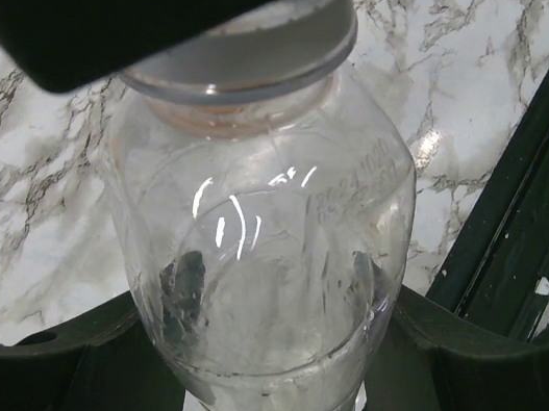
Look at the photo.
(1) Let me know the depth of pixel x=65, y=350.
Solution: around 7 centimetres
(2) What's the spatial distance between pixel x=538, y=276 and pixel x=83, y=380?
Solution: around 39 centimetres
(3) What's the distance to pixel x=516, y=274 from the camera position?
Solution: around 35 centimetres
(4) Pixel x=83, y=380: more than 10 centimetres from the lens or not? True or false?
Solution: false
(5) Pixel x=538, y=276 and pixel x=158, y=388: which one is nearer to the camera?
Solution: pixel x=158, y=388
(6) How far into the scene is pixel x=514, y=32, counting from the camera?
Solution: around 39 centimetres
